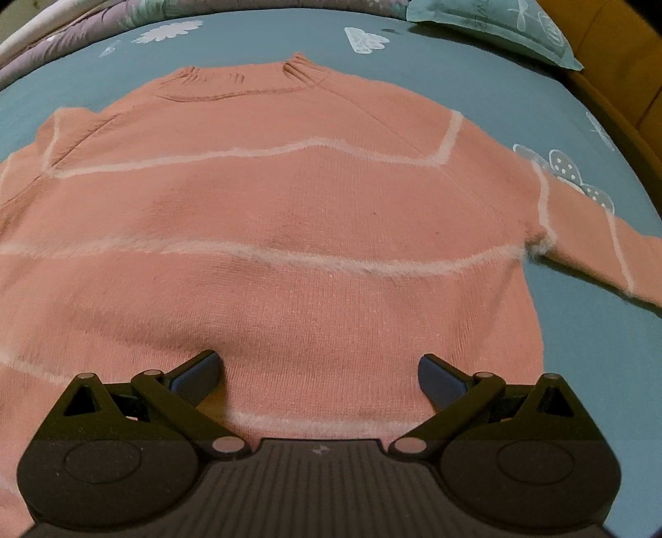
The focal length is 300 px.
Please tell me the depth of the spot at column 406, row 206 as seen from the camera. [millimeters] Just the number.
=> 176
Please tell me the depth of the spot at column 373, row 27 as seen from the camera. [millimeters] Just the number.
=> 413
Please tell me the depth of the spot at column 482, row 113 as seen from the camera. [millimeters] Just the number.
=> 288
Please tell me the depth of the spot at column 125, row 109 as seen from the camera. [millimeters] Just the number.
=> 232
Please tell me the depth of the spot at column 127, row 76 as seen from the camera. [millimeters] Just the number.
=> 296
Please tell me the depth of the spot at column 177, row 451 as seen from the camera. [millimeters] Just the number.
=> 51
